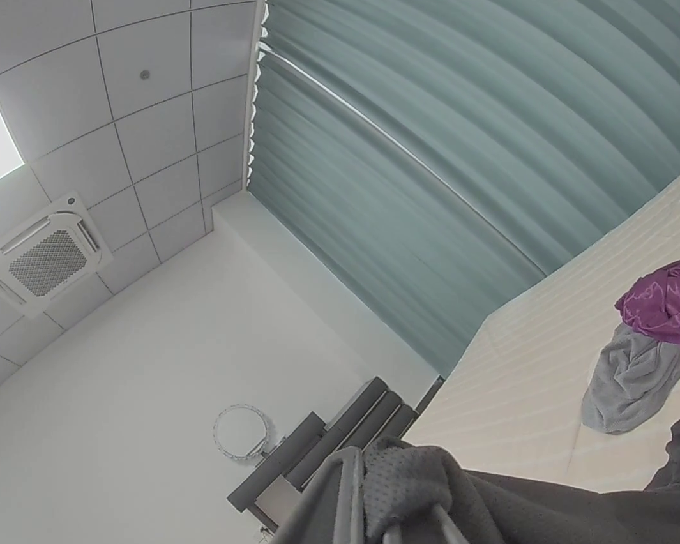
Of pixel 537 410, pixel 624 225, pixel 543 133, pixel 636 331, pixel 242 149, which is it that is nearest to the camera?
pixel 636 331

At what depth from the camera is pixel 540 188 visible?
4.903 ft

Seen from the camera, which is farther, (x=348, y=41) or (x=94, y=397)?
(x=94, y=397)

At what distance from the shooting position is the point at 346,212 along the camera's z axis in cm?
266.1

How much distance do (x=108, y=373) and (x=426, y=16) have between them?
11.966ft

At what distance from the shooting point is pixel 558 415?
0.606 m

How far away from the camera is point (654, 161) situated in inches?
40.38

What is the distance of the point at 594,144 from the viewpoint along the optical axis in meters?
1.193

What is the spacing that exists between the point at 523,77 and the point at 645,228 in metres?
0.877

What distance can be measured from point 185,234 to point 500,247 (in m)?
2.960

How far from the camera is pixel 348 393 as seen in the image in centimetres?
305.2

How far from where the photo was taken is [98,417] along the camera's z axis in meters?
2.475

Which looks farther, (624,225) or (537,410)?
(624,225)

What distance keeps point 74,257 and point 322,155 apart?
2164 millimetres

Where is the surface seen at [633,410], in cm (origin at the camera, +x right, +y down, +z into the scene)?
(47.6, 22.3, 39.4)

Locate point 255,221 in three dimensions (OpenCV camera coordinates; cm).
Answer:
(-88.5, -52.8, 338.6)

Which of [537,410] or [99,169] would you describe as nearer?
[537,410]

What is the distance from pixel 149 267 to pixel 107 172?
1331 millimetres

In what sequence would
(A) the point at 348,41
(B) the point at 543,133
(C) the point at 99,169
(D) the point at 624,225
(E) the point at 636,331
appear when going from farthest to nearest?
(C) the point at 99,169
(A) the point at 348,41
(B) the point at 543,133
(D) the point at 624,225
(E) the point at 636,331

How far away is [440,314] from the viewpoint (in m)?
2.559

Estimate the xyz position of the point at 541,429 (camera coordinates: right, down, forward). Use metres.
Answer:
(0.455, 0.356, 0.626)

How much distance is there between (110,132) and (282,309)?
2172 millimetres

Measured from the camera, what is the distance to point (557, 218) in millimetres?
1509
